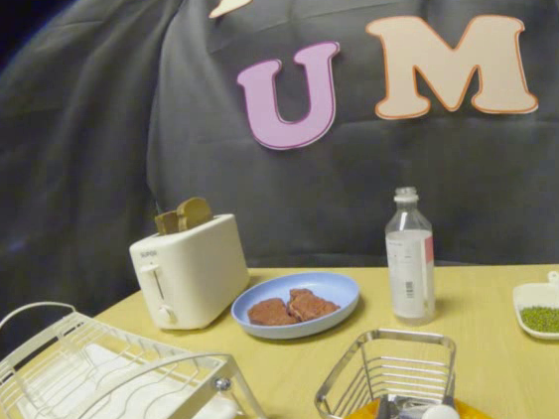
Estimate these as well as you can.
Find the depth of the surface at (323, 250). About 79.3 centimeters
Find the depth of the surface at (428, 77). About 60.2 centimeters
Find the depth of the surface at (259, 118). About 82.9 centimeters
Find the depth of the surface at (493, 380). About 21.8 centimeters
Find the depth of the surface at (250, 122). About 84.5 centimeters
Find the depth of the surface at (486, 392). About 20.6 centimeters
